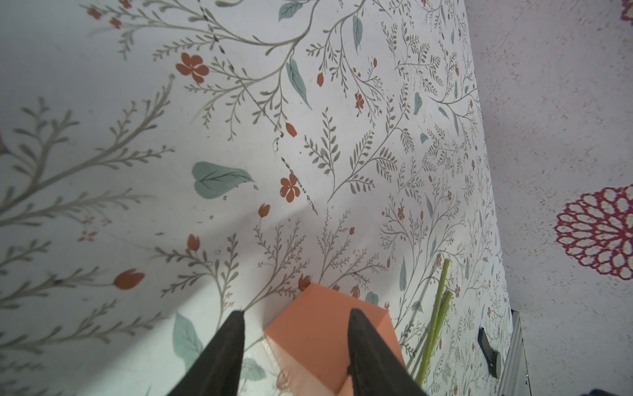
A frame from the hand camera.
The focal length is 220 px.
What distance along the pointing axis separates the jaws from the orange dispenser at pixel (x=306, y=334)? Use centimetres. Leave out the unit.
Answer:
0.7
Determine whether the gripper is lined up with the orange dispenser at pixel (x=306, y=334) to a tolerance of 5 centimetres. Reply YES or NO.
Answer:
YES.
